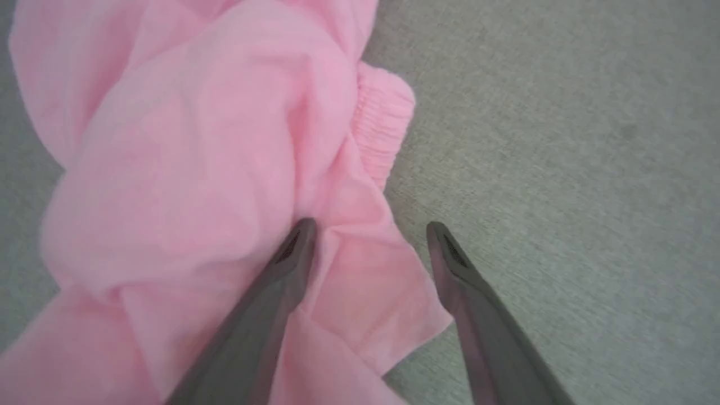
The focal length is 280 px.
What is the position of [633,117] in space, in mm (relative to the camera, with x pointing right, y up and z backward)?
(129, 40, -128)

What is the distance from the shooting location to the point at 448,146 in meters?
0.12

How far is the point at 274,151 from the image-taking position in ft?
0.31

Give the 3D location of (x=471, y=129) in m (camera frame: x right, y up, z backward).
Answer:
(0.050, 0.033, -0.125)

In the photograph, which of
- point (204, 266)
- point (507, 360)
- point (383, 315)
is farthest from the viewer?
point (383, 315)

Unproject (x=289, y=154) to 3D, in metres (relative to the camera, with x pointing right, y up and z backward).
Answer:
(-0.026, 0.017, -0.102)

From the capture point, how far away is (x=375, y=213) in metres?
0.11

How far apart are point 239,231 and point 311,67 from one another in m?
0.06

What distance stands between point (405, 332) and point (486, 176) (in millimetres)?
75

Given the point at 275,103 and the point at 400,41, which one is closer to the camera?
the point at 275,103

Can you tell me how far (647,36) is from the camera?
135 mm

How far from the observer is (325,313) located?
112 mm

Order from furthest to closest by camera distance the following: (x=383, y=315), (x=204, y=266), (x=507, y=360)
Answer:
(x=383, y=315) → (x=204, y=266) → (x=507, y=360)

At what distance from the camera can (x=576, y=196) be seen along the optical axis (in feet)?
0.40

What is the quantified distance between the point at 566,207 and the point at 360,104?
101mm

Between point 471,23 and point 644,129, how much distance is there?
0.314ft

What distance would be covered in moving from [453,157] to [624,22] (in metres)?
0.12

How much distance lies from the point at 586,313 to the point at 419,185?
0.09m

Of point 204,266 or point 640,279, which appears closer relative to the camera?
point 204,266

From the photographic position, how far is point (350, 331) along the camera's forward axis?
112mm

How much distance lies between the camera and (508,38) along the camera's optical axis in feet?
0.43

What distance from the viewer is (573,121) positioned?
5.00 inches

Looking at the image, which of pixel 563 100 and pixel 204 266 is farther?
pixel 563 100
